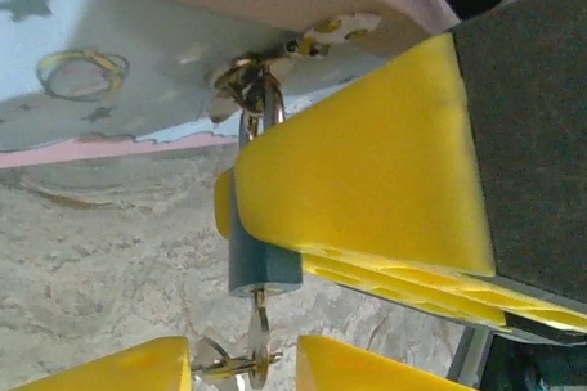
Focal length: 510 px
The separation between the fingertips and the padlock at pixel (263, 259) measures 23 mm.
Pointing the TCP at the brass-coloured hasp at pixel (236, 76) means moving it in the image up.
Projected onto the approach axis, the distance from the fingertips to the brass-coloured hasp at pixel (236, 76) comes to 26 mm.
